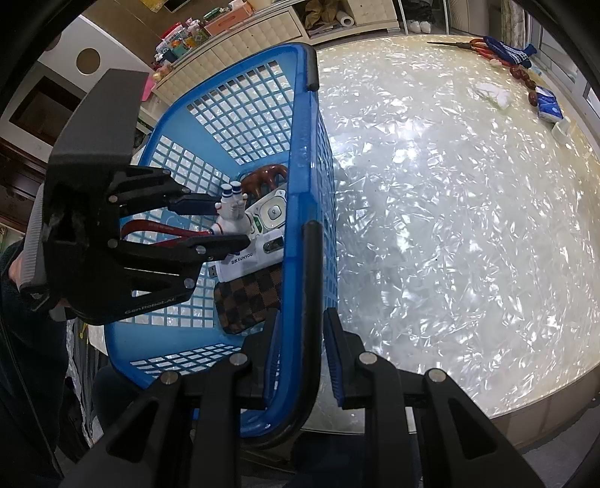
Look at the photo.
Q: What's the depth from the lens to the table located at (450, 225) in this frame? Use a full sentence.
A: The z-distance from the camera to the table located at (450, 225) is 0.196 metres.
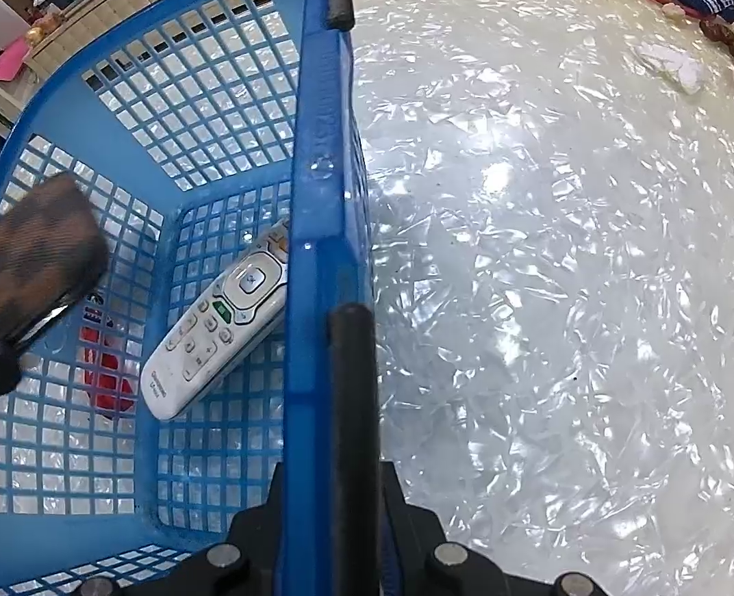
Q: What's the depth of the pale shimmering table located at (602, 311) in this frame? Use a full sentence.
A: The z-distance from the camera to the pale shimmering table located at (602, 311) is 0.198 metres.
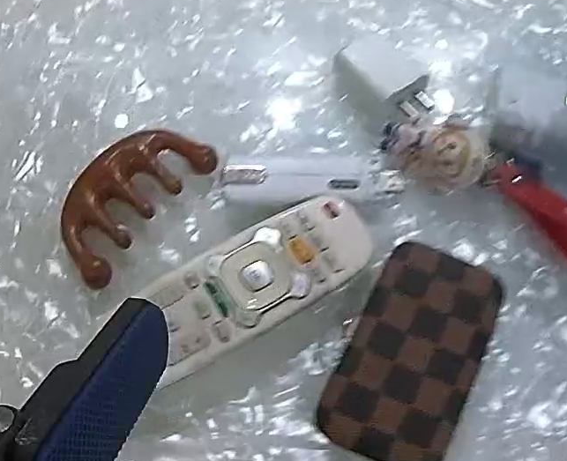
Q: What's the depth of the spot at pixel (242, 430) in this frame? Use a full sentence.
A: The z-distance from the camera to the spot at pixel (242, 430) is 0.253 metres.
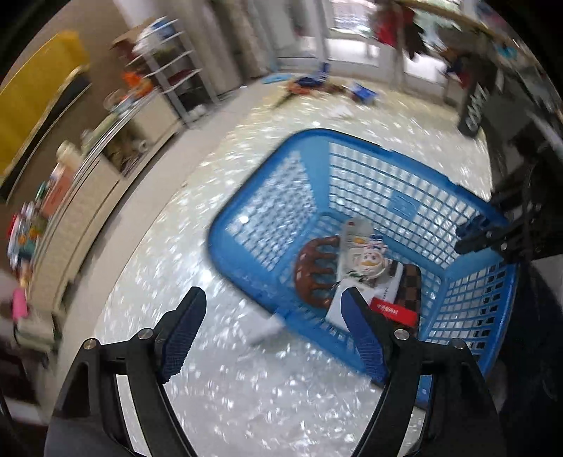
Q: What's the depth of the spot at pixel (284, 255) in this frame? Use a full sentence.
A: The z-distance from the camera to the spot at pixel (284, 255) is 0.307 metres.
